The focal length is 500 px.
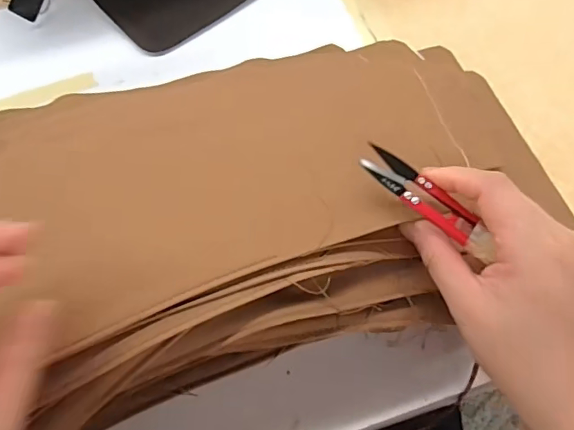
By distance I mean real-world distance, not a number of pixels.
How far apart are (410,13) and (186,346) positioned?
375 millimetres

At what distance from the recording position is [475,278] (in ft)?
0.880

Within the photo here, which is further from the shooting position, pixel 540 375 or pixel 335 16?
pixel 335 16

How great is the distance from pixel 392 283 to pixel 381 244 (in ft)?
0.080

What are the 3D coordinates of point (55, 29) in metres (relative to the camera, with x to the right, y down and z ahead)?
(-0.221, -0.177, 0.474)

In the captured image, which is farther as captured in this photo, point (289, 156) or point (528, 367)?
point (289, 156)

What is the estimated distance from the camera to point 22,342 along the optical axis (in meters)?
0.229

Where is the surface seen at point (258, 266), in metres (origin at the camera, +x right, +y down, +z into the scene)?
(-0.016, 0.028, 0.274)

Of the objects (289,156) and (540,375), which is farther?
(289,156)

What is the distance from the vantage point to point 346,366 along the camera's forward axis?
1.133 ft

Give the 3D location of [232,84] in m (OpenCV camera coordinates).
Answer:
(-0.042, -0.102, 0.386)

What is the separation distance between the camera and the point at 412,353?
0.344m

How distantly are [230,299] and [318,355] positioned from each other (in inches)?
4.08

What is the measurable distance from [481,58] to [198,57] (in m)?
0.257

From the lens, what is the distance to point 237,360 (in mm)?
325

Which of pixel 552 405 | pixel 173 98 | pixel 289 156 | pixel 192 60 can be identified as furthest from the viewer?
pixel 192 60

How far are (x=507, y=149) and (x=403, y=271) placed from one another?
0.170 metres

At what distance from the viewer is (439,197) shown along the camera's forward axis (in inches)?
11.23

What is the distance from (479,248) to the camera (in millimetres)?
274

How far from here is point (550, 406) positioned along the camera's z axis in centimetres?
25.0

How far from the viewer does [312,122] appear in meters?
0.344

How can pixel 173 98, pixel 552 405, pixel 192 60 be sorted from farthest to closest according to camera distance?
pixel 192 60
pixel 173 98
pixel 552 405

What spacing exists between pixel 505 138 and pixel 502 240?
0.187 metres
